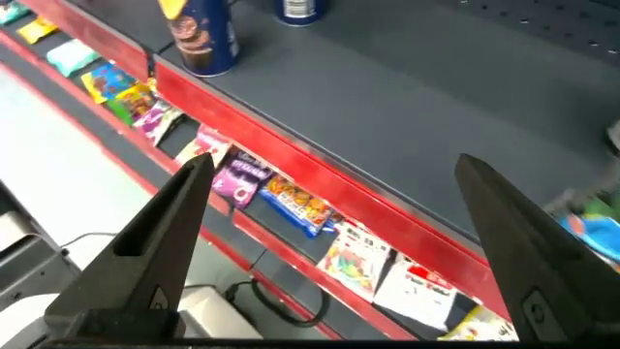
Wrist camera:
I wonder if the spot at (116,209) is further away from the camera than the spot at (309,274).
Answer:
yes
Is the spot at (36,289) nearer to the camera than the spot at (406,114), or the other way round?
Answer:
the spot at (406,114)
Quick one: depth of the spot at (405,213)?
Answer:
26.6 cm
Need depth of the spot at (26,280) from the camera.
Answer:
38.9 cm
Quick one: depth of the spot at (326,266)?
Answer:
65.2 cm
